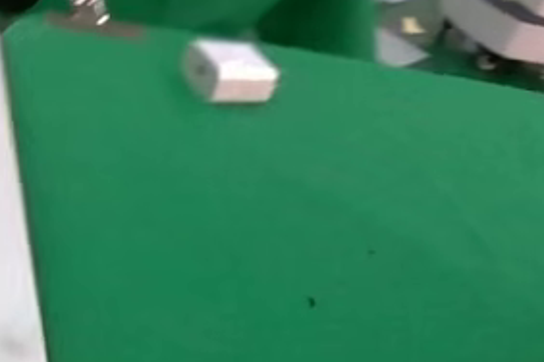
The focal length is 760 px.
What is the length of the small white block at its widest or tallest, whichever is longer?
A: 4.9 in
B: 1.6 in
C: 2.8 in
C: 2.8 in
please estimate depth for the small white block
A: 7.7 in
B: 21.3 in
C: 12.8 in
B: 21.3 in
